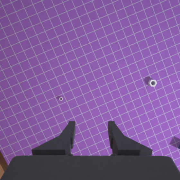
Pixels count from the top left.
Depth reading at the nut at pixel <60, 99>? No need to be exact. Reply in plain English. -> Roughly 419 millimetres.
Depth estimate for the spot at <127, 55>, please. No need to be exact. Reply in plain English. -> Roughly 423 millimetres.
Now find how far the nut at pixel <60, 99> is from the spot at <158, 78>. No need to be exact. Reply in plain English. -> Roughly 290 millimetres in a straight line.
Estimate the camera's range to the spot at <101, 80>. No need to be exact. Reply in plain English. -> 426 millimetres, roughly.
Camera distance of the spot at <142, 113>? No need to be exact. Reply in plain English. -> It's 441 millimetres away.
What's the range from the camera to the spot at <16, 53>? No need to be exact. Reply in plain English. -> Close to 406 millimetres.
